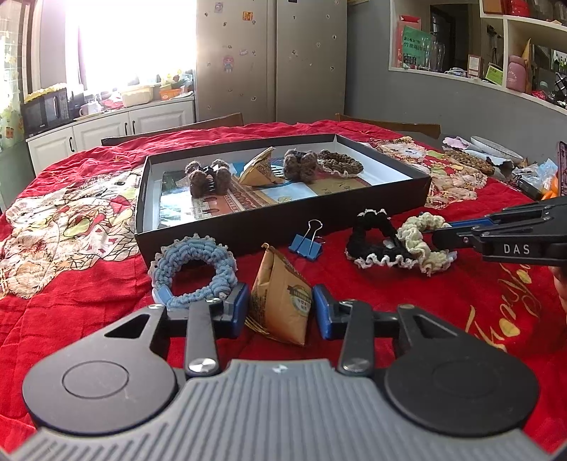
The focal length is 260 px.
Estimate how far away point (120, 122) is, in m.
1.445
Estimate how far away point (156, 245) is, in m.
0.181
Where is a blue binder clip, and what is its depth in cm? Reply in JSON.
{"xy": [307, 245], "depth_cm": 22.2}
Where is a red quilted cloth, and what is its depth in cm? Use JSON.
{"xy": [461, 301], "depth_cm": 16.5}
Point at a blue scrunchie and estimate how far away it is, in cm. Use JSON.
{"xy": [193, 270], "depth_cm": 19.5}
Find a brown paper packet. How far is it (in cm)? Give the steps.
Pixel: (282, 305)
Edge pixels: (274, 339), (288, 260)
Size in pixels = √((288 − 274)² + (339 − 260)²) = 80 px
Real size ≈ 4.5 cm
Distance from the camera = focal length × real size / size in pixels = 260 × 4.5 / 80 = 14.6 cm
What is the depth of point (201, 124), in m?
0.774
